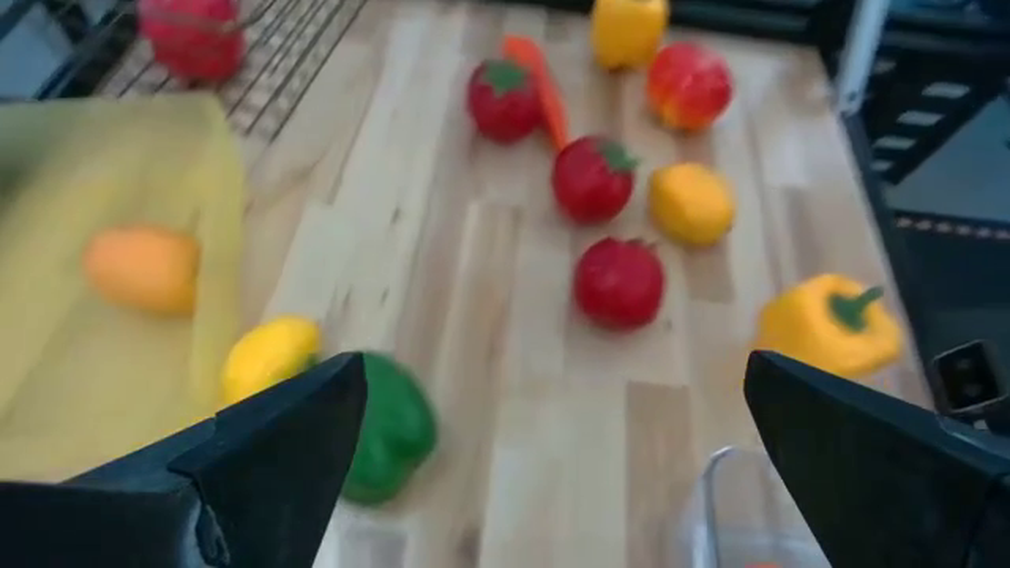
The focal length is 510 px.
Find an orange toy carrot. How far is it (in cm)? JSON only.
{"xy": [527, 48], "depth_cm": 49.3}
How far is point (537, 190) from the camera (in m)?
0.447
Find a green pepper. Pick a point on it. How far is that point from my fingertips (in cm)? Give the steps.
Where the fingertips would meet: at (557, 379), depth ≈ 11.0 cm
Green pepper: at (398, 436), depth ≈ 27.3 cm
Forward = object depth − fingertip depth = 27.3 − 11.0 = 16.3 cm
Right of the fingertips ≈ -7.0 cm
Down from the fingertips ≈ 5.9 cm
Distance = √(forward² + right² + down²) = √(16.3² + (-7.0)² + 5.9²) = 18.7 cm
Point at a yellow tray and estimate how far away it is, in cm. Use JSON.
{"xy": [111, 163], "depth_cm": 40.9}
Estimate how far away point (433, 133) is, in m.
0.472
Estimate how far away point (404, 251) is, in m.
0.404
